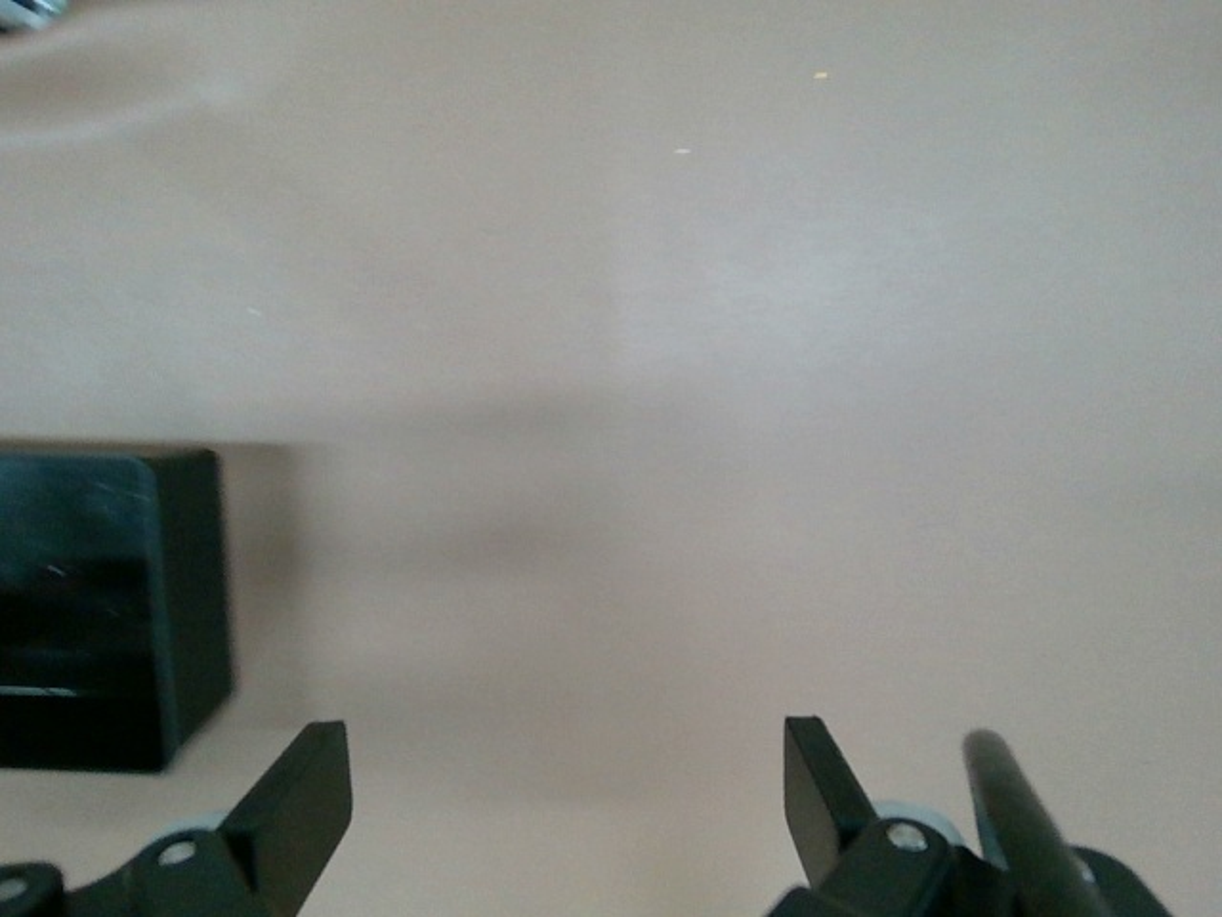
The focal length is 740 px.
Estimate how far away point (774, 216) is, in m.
0.555
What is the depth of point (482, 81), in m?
0.552
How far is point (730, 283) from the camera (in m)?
0.565
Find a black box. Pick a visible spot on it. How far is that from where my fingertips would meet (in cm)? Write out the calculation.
Where the fingertips would meet: at (567, 730), depth: about 16.4 cm
Black box: at (117, 660), depth: about 63.9 cm
Ahead = object depth - fingertip depth = 63.9 - 16.4 = 47.5 cm
Right of the fingertips: about -42.4 cm
Down from the fingertips: about 11.4 cm
Distance = sqrt(ahead^2 + right^2 + down^2) = sqrt(47.5^2 + (-42.4)^2 + 11.4^2) = 64.7 cm
